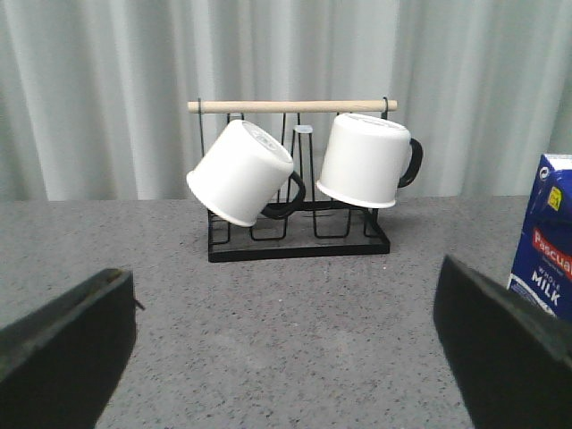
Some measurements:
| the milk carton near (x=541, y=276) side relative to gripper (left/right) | right |
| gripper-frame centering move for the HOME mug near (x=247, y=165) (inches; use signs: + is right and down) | (-1, 2) |
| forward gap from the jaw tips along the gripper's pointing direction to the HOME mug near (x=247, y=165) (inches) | 13 |
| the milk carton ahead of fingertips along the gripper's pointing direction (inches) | 6 |
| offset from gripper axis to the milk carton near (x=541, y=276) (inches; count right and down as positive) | (7, 3) |
